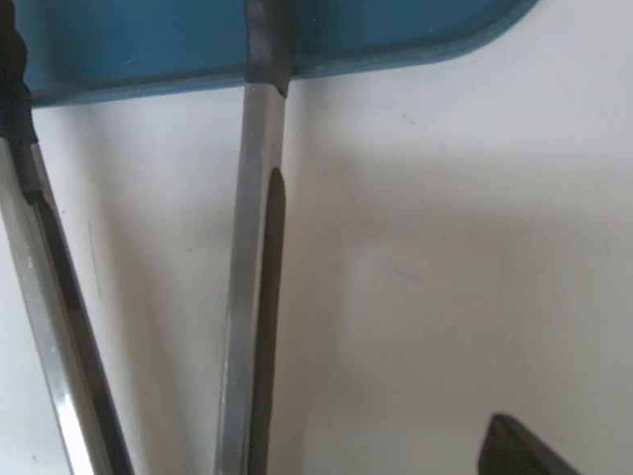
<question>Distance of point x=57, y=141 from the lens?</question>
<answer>16.2 centimetres</answer>
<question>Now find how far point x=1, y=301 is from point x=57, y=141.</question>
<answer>5.0 centimetres</answer>
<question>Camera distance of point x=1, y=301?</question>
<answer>15.8 centimetres</answer>
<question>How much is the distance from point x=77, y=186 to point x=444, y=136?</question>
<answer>10.8 centimetres</answer>
